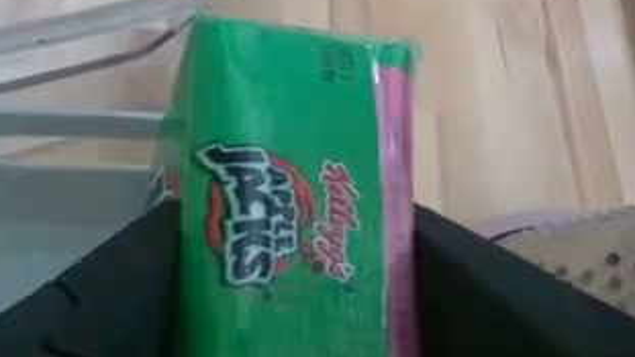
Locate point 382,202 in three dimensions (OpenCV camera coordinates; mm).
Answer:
(9, 3, 94)

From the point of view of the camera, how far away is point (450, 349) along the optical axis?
8.9cm

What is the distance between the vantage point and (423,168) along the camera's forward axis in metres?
0.283

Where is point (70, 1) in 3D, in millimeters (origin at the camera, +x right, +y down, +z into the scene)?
(-98, -70, 249)

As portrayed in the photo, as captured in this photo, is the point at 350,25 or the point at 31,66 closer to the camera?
the point at 31,66

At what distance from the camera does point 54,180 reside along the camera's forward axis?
18.1 cm

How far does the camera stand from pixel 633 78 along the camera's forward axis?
1.128 feet

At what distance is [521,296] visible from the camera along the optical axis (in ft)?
0.250

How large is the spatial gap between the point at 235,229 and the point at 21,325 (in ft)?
0.102

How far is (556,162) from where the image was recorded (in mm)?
309

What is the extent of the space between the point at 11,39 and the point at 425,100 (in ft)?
0.569

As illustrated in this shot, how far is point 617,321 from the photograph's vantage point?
72mm

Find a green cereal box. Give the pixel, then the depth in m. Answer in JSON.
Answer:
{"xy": [288, 272], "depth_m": 0.088}

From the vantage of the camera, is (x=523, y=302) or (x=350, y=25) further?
(x=350, y=25)

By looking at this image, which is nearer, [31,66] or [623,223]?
[623,223]

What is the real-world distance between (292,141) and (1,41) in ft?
0.616

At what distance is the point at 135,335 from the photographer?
7.2 centimetres

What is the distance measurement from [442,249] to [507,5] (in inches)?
10.60
